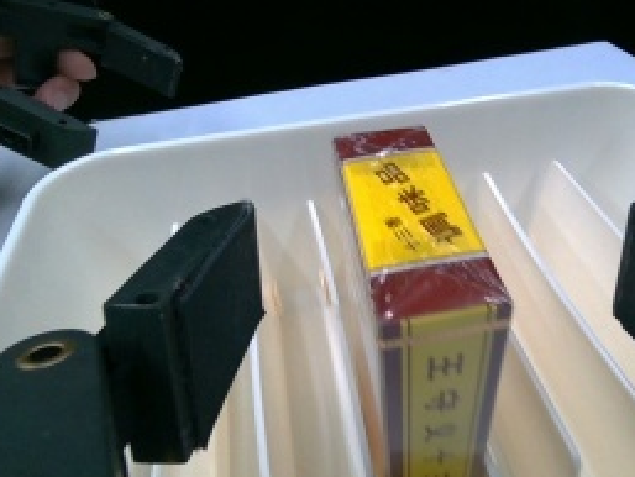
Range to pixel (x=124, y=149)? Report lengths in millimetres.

about 200 millimetres

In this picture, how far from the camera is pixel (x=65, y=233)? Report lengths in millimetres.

about 195 millimetres

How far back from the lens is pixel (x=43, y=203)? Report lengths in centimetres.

about 18.7 centimetres

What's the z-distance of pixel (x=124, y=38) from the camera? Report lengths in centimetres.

about 27.3 centimetres

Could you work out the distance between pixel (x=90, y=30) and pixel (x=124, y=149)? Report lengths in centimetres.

about 11.6 centimetres

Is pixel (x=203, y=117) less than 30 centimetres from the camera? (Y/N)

N

